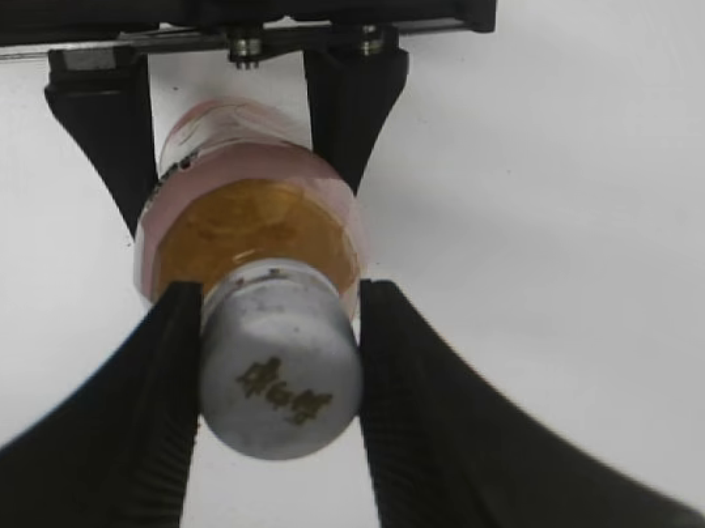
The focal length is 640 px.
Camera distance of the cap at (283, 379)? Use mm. 104 millimeters.
